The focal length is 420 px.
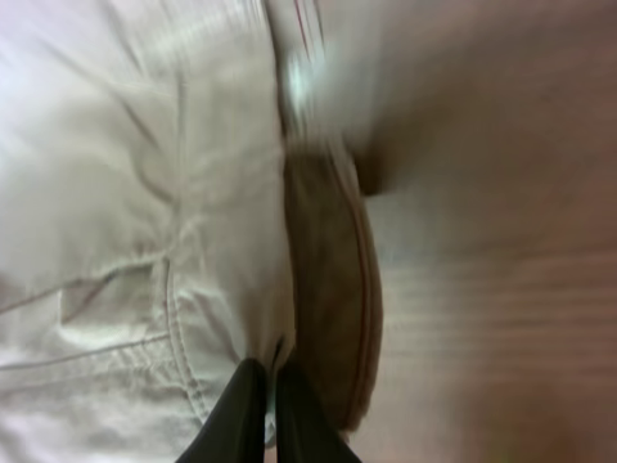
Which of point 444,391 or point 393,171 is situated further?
point 444,391

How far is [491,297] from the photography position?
209 mm

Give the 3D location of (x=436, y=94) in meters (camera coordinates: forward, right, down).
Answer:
(0.174, 0.051, -0.056)

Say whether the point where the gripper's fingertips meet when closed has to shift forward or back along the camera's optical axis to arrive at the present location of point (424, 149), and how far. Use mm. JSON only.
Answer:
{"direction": "forward", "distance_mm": 90}

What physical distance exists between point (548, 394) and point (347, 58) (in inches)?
7.74

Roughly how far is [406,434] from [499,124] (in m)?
0.186

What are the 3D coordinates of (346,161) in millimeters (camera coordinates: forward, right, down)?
(191, 17, -32)

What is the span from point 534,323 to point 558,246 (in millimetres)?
42

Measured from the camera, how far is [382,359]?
0.781 feet

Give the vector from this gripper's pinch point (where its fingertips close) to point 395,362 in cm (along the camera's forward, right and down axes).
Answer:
(14.3, 5.7, 3.8)

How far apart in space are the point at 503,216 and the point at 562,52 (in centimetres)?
6.7

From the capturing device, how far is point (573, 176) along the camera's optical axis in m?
0.179

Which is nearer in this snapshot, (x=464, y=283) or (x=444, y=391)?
(x=464, y=283)

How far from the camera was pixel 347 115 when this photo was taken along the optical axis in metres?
0.183

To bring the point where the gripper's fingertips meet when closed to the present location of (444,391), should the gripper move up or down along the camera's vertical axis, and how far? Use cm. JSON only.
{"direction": "down", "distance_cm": 5.5}

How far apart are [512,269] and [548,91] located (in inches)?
3.09

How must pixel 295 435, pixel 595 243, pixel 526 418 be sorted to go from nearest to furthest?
pixel 295 435 < pixel 595 243 < pixel 526 418

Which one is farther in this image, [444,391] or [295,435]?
[444,391]

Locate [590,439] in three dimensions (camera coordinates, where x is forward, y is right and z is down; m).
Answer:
(0.234, 0.148, 0.110)

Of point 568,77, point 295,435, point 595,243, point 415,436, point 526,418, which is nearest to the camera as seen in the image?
point 295,435

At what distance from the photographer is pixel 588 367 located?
0.216 metres

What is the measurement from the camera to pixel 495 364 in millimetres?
225

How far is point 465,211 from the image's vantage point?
7.61 inches

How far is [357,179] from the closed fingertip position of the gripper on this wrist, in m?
0.120

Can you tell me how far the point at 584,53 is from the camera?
0.160m

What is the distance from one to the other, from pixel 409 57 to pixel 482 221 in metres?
0.079

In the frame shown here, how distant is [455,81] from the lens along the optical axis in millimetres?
171
